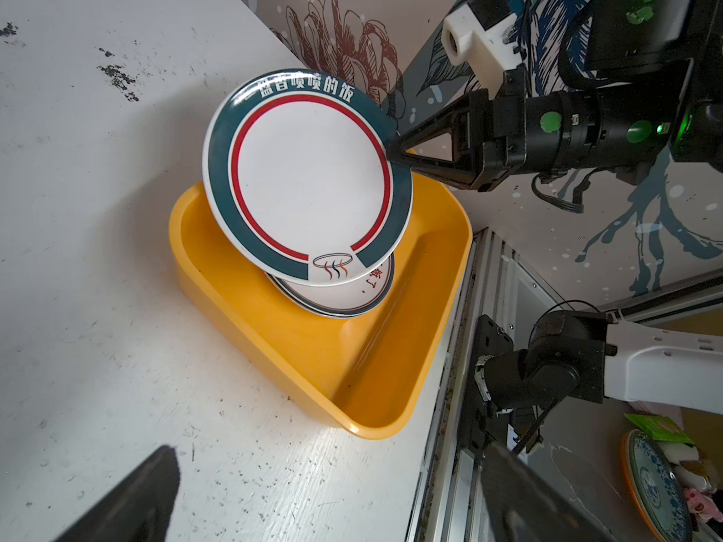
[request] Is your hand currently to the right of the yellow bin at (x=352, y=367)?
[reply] nope
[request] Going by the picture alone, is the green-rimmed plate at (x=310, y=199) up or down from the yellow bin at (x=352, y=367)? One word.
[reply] up
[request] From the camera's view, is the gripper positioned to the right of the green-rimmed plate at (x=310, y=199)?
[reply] yep
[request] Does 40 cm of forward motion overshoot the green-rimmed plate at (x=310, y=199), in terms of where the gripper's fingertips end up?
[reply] yep
